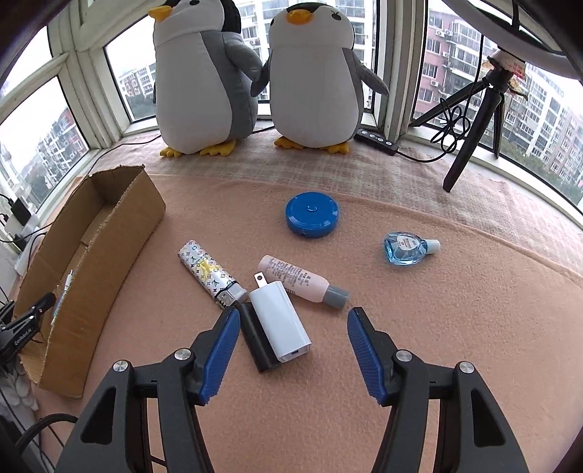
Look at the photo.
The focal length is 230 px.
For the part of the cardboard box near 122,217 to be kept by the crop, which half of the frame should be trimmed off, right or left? right
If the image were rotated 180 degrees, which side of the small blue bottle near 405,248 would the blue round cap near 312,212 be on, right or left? right
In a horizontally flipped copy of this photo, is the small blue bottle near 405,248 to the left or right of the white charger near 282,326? left
